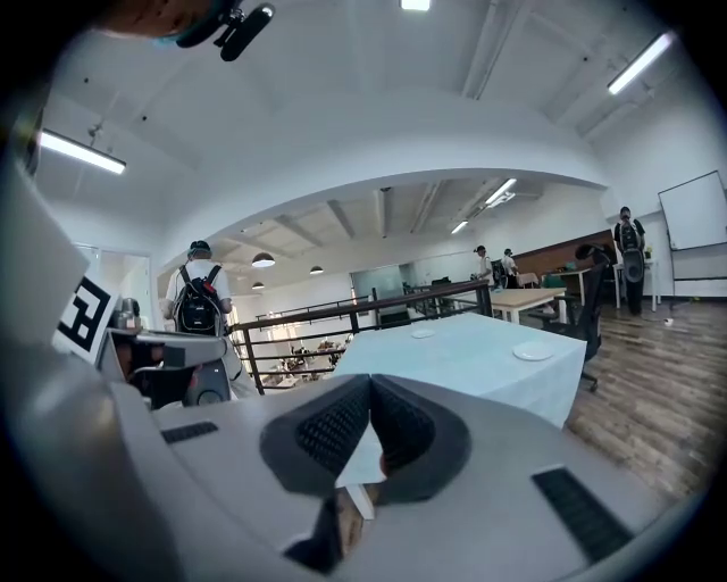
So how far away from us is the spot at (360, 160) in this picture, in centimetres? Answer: The spot at (360, 160) sits about 149.7 cm away.
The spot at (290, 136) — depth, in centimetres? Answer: Its depth is about 156.1 cm.
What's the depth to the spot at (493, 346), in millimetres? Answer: The spot at (493, 346) sits about 621 mm away.
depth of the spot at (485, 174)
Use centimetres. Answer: Its depth is about 147.3 cm.
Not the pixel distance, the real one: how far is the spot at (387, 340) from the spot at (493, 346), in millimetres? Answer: It comes to 617 mm.
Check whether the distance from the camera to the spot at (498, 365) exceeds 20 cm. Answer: Yep
